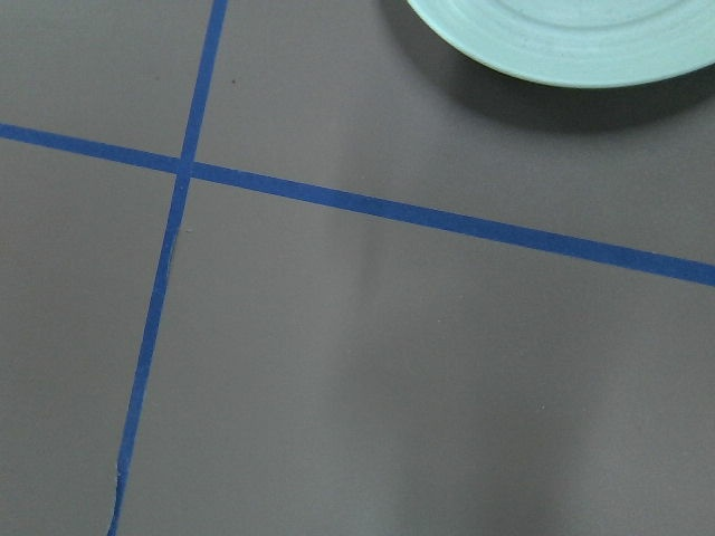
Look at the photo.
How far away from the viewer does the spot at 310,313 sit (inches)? 12.1 inches
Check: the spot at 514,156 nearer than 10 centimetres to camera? no
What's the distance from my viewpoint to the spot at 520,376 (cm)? 27.7 centimetres
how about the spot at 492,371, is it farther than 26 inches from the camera no
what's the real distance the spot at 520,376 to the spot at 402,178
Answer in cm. 12.7 centimetres
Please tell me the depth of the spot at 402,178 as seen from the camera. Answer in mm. 292 millimetres
